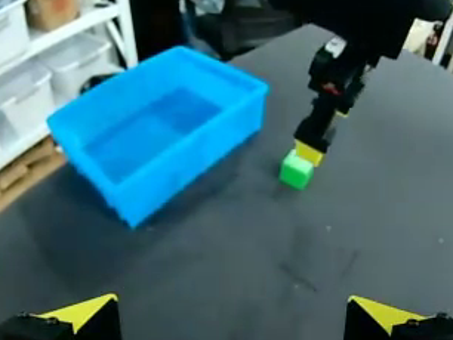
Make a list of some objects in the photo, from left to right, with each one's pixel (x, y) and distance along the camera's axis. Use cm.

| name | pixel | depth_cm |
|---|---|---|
| white plastic bin | [83, 56] | 135.0 |
| blue plastic bin | [148, 130] | 41.1 |

